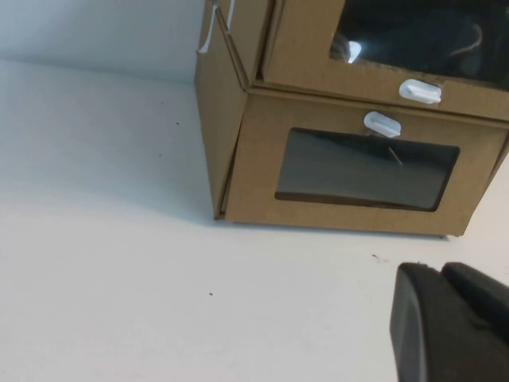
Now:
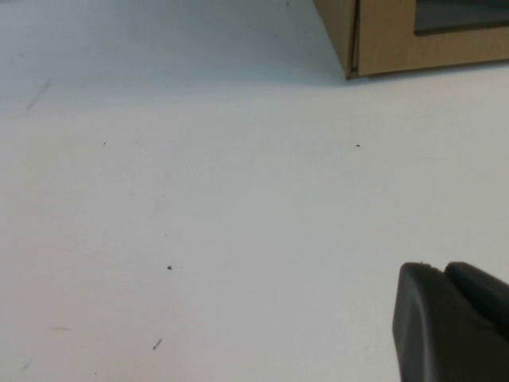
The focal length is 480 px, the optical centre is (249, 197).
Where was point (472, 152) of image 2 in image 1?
[302, 317]
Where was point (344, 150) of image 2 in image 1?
[197, 297]
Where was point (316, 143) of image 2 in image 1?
[173, 284]
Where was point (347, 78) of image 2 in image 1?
[215, 218]
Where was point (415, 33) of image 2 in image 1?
[276, 197]
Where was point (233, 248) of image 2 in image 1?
out of view
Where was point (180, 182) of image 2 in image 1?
[30, 309]
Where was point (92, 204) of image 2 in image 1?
out of view
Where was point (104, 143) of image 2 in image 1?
out of view
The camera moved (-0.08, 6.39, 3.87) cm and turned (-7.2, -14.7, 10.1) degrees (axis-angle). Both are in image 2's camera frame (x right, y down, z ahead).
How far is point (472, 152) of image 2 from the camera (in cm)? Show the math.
In image 1: (302, 317)
Lens distortion: small
Without the rotation = (302, 317) rotated by (7.2, 14.7, -10.1) degrees = (446, 238)
Disparity in y = 238 - 152 = 86 px
Pixels from centre = 238 - 197 = 41 px
Depth = (focal length × move down - pixels from centre × move ahead) / disparity = (480 × 6.39 - 41 × 3.87) / 86 = (3067.2 - 158.67) / 86 = 2908.53 / 86 = 33.8 cm
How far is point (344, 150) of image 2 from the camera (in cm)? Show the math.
In image 1: (197, 297)
Lens distortion: small
Without the rotation = (197, 297) rotated by (7.2, 14.7, -10.1) degrees = (333, 233)
Disparity in y = 233 - 150 = 83 px
Pixels from centre = 233 - 197 = 36 px
Depth = (focal length × move down - pixels from centre × move ahead) / disparity = (480 × 6.39 - 36 × 3.87) / 83 = (3067.2 - 139.32) / 83 = 2927.88 / 83 = 35.3 cm
